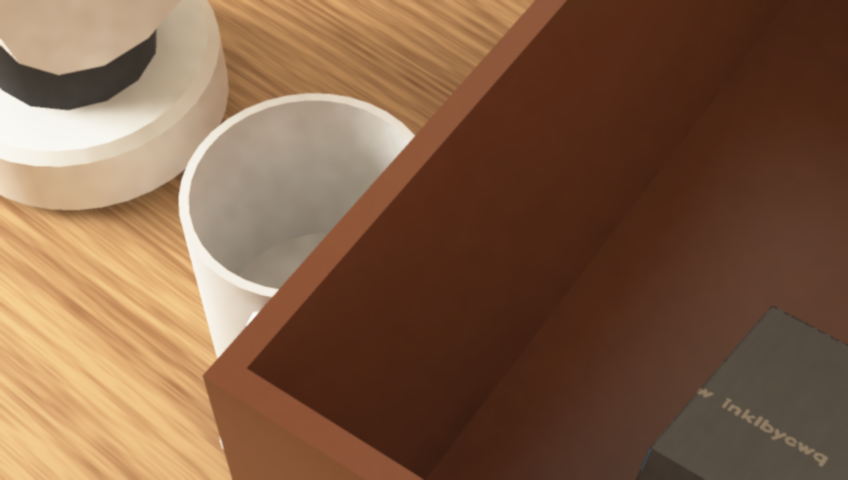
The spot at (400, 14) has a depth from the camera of 62 cm.
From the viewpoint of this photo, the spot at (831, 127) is 58 cm away.
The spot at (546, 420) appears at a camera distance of 51 cm.
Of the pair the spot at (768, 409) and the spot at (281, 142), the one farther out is the spot at (281, 142).
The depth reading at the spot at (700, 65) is 55 cm.
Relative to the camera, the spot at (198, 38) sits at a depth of 57 cm.
